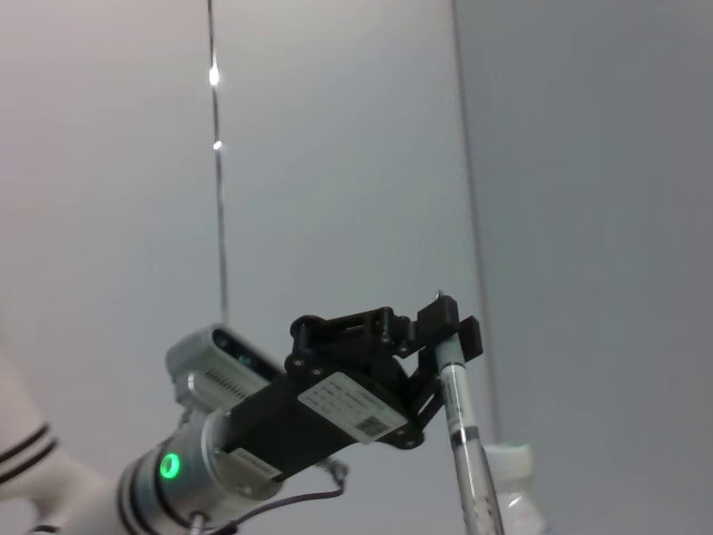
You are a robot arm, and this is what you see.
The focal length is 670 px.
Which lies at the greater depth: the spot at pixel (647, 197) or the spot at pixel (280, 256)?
the spot at pixel (280, 256)
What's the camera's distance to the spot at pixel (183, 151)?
around 0.87 m
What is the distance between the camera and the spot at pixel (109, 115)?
around 0.85 m
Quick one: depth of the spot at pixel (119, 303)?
around 0.80 m
